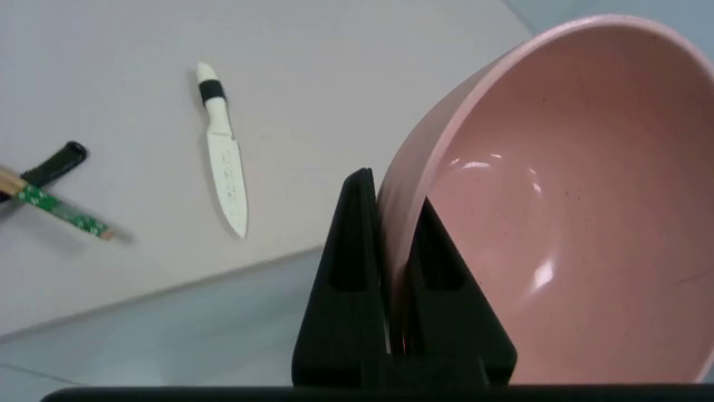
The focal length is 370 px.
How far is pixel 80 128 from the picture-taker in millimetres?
257

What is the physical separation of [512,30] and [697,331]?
52.0 cm

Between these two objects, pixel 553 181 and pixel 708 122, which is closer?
pixel 708 122

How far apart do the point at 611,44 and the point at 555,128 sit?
45 mm

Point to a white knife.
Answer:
(223, 166)

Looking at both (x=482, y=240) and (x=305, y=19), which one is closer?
(x=482, y=240)

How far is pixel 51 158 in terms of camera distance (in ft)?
0.782

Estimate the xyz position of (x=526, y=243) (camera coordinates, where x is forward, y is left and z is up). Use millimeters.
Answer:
(165, -78, -17)

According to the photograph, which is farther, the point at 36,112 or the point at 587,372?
the point at 36,112

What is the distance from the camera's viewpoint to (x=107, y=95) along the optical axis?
0.276 m

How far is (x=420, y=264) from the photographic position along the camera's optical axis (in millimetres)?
83

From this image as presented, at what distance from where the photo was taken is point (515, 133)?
0.489 ft

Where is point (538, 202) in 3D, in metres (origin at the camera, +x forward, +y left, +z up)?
(0.163, -0.082, 0.002)

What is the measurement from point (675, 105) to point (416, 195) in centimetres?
10.7

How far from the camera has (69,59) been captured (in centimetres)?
28.3

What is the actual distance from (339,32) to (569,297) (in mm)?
360

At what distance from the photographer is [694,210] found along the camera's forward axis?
135 millimetres

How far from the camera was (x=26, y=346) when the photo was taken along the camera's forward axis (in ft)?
0.798

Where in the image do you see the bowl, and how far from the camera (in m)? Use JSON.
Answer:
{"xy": [569, 212], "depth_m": 0.161}
